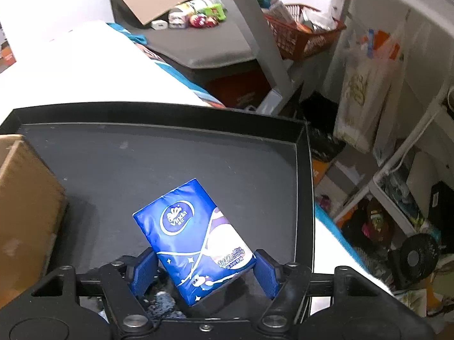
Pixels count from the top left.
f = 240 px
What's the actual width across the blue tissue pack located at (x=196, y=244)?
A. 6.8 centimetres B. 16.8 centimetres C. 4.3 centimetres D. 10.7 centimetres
C.
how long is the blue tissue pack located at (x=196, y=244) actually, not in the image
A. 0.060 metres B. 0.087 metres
A.
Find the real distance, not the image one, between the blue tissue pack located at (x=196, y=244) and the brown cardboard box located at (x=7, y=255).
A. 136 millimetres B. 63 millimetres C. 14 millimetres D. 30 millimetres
A.
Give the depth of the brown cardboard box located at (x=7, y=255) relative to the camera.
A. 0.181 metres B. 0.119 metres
B.
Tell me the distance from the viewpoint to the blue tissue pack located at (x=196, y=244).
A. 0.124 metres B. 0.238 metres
A.
